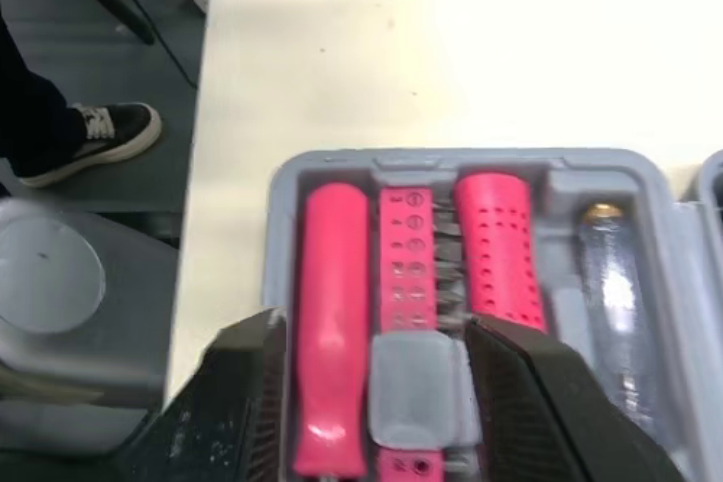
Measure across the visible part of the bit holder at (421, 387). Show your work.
Real size ≈ 3.2 cm
Edge pixels: (419, 330), (425, 449)
Size in the image = √((425 − 419)² + (449 − 330)²) = 119 px
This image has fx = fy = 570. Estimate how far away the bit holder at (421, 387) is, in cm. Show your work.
Distance from the camera = focal length × real size / size in the image = 570 × 3.2 / 119 = 15.3 cm
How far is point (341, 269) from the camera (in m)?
0.17
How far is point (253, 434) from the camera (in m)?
0.06
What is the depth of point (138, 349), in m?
0.29
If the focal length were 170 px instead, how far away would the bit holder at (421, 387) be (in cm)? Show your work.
Distance from the camera = focal length × real size / size in the image = 170 × 3.2 / 119 = 4.6 cm
